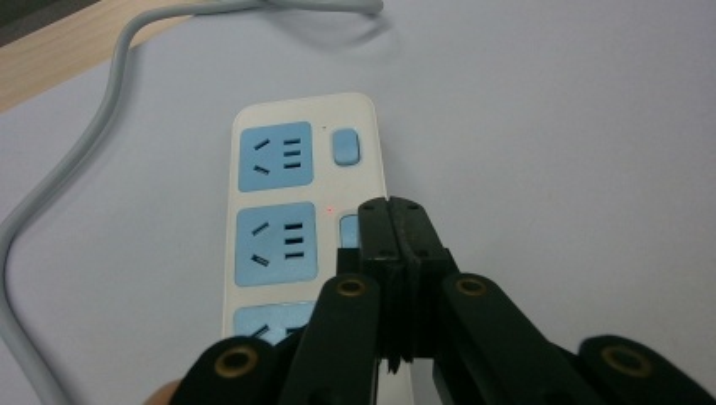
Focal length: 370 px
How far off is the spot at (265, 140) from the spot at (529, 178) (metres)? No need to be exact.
Close to 0.13 meters.
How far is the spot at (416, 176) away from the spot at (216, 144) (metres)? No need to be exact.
Somewhere around 0.12 meters.
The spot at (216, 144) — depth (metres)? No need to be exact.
It's roughly 0.21 meters from the lens.
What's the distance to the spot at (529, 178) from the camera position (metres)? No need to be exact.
Looks like 0.19 meters.
